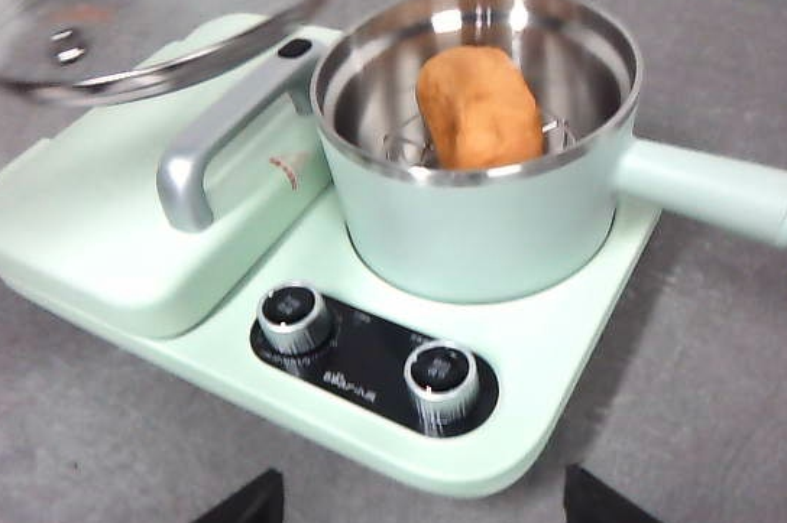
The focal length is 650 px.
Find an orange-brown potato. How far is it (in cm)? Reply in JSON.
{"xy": [476, 104], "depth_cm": 30.5}
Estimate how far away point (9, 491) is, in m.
0.363
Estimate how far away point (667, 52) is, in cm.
54.9
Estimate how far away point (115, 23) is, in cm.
69.4
